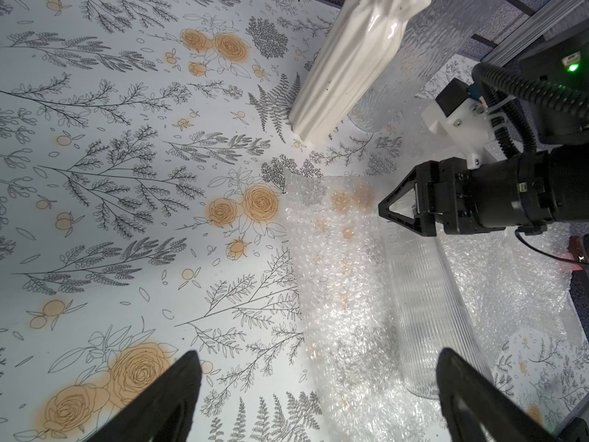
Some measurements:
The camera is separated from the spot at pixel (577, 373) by 419 mm.
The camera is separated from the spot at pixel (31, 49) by 239 mm.
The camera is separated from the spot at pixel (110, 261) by 219 mm.
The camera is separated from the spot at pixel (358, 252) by 310 mm.
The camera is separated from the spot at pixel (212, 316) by 234 mm.
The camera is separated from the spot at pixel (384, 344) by 290 mm.
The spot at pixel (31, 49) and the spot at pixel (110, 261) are 191 mm apart.
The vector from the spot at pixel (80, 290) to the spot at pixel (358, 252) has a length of 268 mm.
